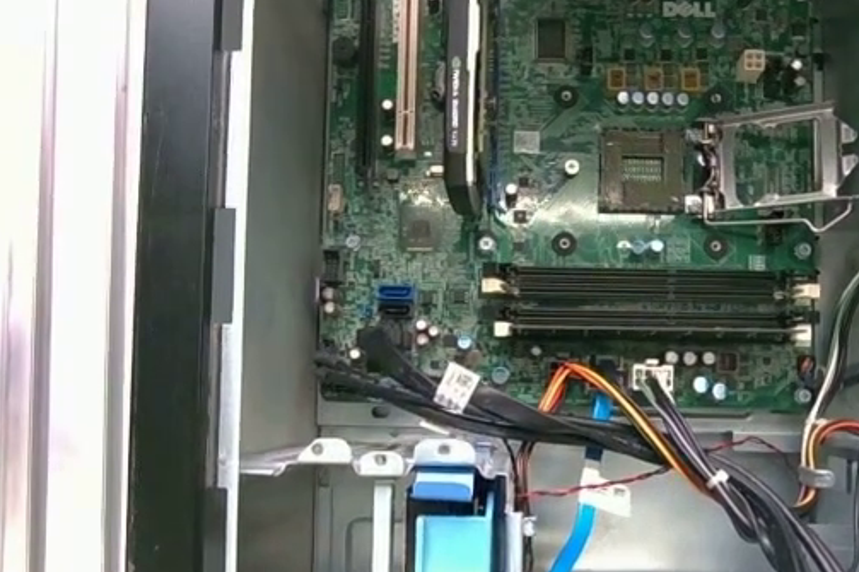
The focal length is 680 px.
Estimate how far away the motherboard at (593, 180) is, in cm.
33.2
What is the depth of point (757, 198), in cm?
33.3
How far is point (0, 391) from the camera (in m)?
0.355
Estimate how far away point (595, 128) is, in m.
0.337
